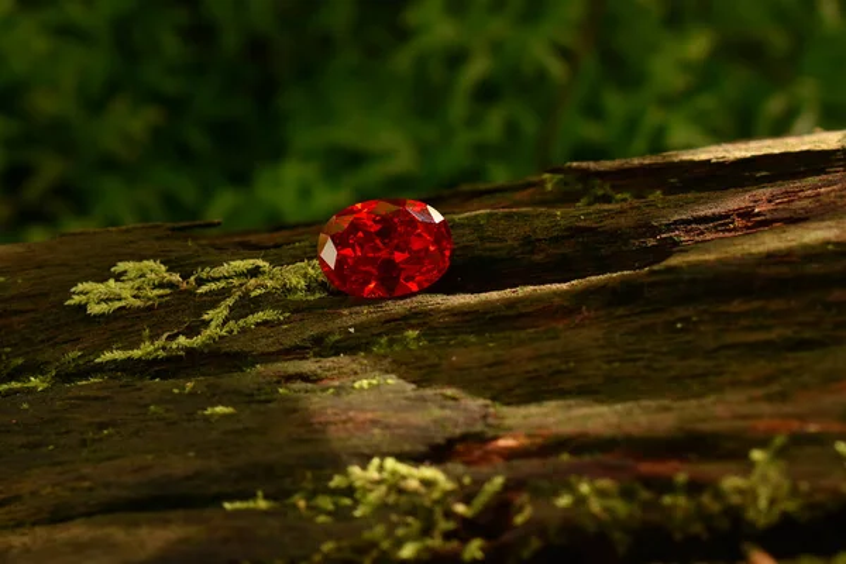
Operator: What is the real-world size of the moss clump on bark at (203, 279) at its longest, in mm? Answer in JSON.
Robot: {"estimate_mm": 26}
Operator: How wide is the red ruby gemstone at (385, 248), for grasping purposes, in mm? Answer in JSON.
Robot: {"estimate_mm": 13}
